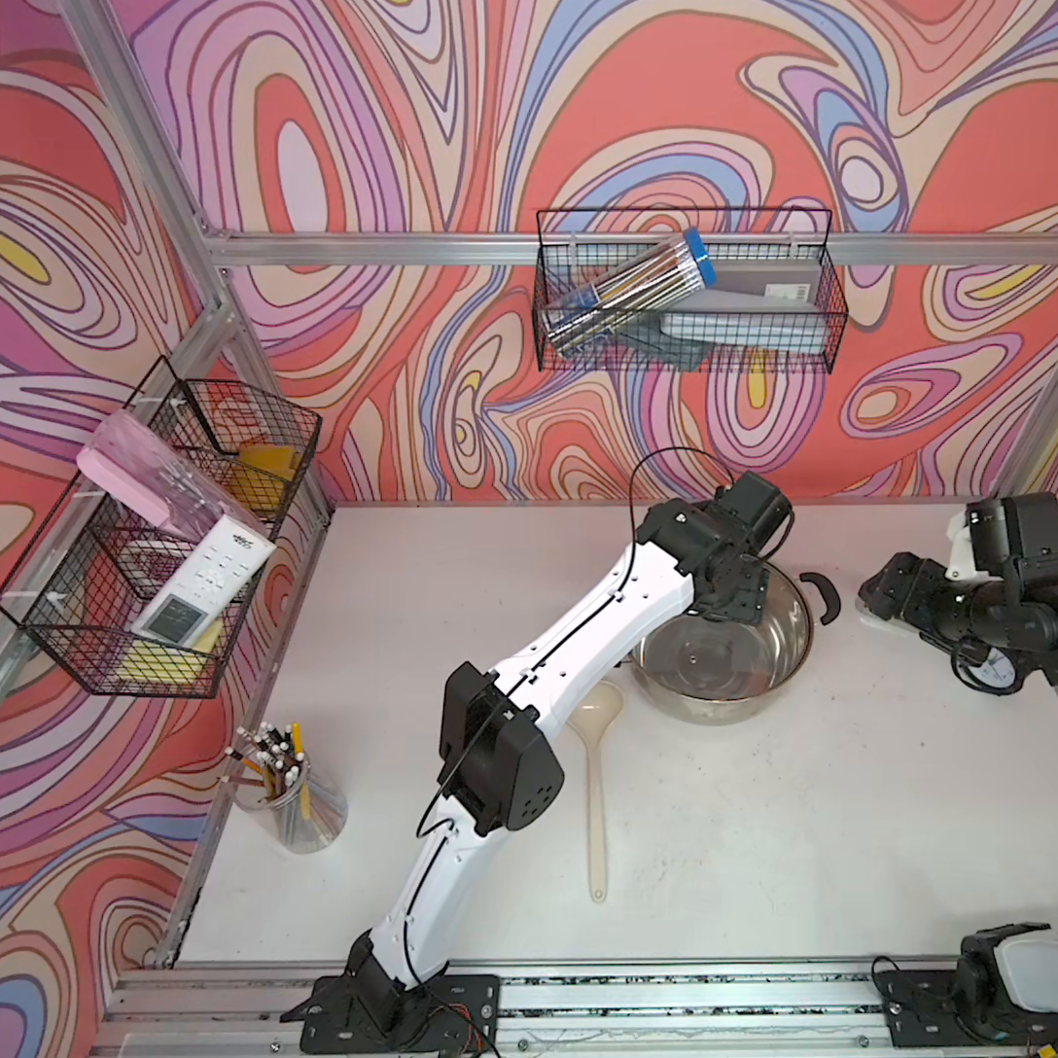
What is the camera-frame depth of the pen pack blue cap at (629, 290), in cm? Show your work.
Physical size: about 20.2 cm
Edges: (547, 329), (711, 252)
Size in the image = sqrt((711 - 547)^2 + (329 - 252)^2) = 181 px
Focal length: about 710 px
Depth = focal length * physical size / size in the image = 710 * 20.2 / 181 = 79.2 cm
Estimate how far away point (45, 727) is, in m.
0.685
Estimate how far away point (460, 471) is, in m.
1.218
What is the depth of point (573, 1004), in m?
0.764
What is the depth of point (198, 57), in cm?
76.5
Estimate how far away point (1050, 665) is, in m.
0.516
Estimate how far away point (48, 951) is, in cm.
68.1
